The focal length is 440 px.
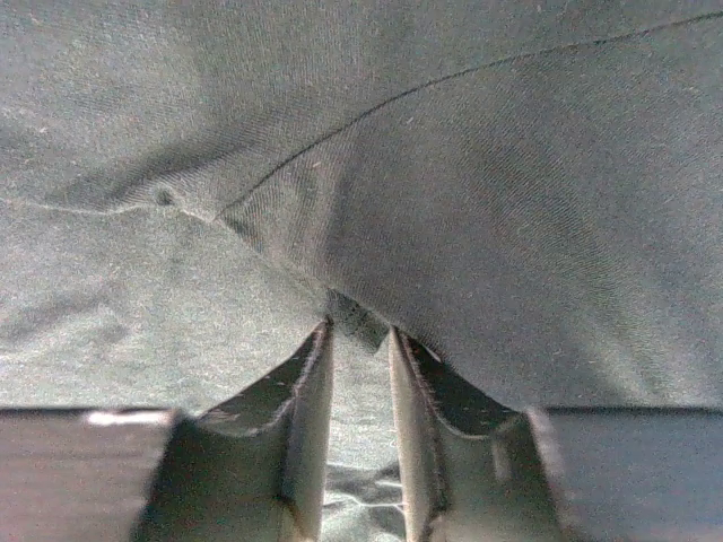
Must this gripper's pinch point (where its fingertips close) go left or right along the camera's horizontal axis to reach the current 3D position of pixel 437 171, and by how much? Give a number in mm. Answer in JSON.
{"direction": "right", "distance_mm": 19}

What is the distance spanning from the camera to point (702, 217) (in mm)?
108

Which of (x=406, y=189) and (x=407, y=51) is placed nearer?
(x=407, y=51)

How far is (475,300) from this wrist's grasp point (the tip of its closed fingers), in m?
0.040

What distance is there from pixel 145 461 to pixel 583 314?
130mm

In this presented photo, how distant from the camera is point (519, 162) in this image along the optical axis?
103 mm

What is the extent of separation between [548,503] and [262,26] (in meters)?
0.094

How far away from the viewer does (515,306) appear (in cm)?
13.4

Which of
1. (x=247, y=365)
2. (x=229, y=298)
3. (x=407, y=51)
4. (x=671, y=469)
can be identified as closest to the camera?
(x=671, y=469)

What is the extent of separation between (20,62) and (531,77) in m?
0.112

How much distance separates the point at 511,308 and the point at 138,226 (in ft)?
0.374

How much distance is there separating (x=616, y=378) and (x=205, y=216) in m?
0.144

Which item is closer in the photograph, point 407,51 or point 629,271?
point 407,51

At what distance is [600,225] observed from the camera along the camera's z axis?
0.112 meters

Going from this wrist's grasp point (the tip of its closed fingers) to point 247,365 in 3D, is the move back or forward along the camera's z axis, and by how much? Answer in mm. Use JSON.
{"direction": "forward", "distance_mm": 31}

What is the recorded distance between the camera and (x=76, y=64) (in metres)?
0.097

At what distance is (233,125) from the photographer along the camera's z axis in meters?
0.104

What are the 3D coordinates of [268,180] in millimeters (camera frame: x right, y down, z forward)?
(-25, -24, 112)

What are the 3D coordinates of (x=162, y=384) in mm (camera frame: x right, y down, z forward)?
(-91, 49, 196)

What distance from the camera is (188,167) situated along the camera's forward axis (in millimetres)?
111

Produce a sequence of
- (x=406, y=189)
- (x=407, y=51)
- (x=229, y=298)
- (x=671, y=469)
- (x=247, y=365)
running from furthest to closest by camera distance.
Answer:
(x=247, y=365) → (x=229, y=298) → (x=406, y=189) → (x=407, y=51) → (x=671, y=469)

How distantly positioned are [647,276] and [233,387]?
16.2 cm

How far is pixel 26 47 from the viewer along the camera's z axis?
0.096 m

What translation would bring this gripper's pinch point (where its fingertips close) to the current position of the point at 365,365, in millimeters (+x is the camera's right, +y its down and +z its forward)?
(2, 15, 21)

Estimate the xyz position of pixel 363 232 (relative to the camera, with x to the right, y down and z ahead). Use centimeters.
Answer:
(-0.1, -1.2, 11.9)

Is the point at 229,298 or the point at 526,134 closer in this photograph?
the point at 526,134

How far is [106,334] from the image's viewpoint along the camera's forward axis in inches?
6.91
